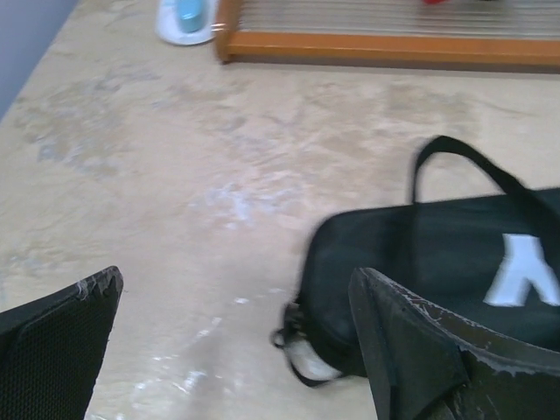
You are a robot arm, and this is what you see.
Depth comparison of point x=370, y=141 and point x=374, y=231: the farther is point x=370, y=141.
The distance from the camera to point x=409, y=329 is ten centimetres.
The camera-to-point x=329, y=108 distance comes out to thirty-one centimetres.
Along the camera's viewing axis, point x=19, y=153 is twenty-nine centimetres out.
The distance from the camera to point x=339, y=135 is thirty centimetres.
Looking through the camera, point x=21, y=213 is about twenty-seven centimetres away.
